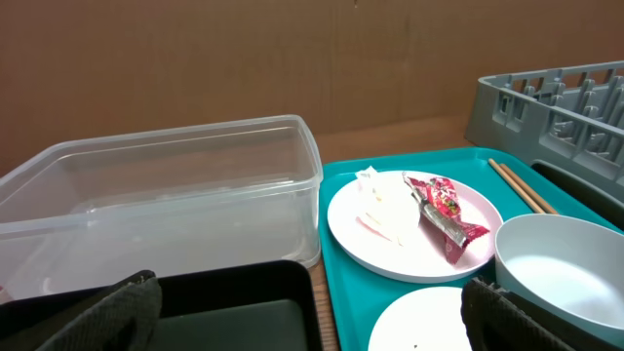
How far should the hand move laterally to line up with the chopstick at pixel x=501, y=172 in millimeters?
Answer: Approximately 266 mm right.
Estimate how far from the lens the chopstick at pixel x=501, y=172 is. Report lengths in millimeters.
Answer: The chopstick at pixel x=501, y=172 sits about 443 mm away.
In which direction and by how much should the end effector translate sideways to align with the bowl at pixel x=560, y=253 in millimeters?
Answer: That's 235 mm right.
If we only count the gripper's forward direction, how far is the bowl from the fingertips in millimeters?
Answer: Something like 165 mm.
